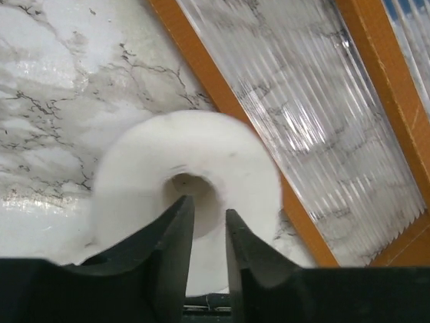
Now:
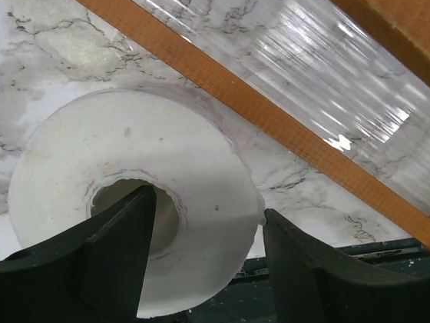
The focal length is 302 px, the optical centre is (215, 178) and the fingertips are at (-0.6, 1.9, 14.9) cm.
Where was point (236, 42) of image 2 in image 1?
[267, 129]
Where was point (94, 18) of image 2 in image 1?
[183, 73]
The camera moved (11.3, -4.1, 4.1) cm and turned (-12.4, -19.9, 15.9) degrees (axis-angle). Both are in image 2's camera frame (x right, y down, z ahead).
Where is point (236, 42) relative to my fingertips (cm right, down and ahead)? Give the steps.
In image 1: (267, 129)
Lens distortion: small
Without the rotation = (267, 129) rotated by (12.4, 19.9, -15.9) degrees = (364, 15)
Shift in x = 364 - 236 = 128 px
Pixels from centre = 364 - 215 = 149 px
Depth = (focal length * move right - pixels from centre * move ahead) / shift = (302 * 11.3 - 149 * 4.1) / 128 = (3412.6 - 610.9) / 128 = 2801.7 / 128 = 21.9 cm
Right of the camera = (x - centre x) * depth / focal length = (236 - 215) * 21.9 / 302 = 1.5 cm
Down from the camera = (y - centre y) * depth / focal length = (42 - 178) * 21.9 / 302 = -9.9 cm
From the fingertips = (right, down, depth) - fingertips = (1.5, -9.9, 21.9) - (-0.6, 1.9, 14.9) = (2.1, -11.8, 7.0) cm
Between the fingers? no
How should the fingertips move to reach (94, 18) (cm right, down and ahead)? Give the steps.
In image 1: (183, 73)
Lens distortion: small
Without the rotation = (183, 73) rotated by (12.4, 19.9, -15.9) degrees = (249, -9)
Shift in x = 249 - 94 = 155 px
Pixels from centre = 249 - 215 = 34 px
Depth = (focal length * move right - pixels from centre * move ahead) / shift = (302 * 11.3 - 34 * 4.1) / 155 = (3412.6 - 139.4) / 155 = 3273.2 / 155 = 21.1 cm
Right of the camera ~ -8.6 cm
Down from the camera ~ -11.3 cm
From the fingertips = (right, down, depth) - fingertips = (-8.6, -11.3, 21.1) - (-0.6, 1.9, 14.9) = (-8.0, -13.2, 6.2) cm
Between the fingers? no
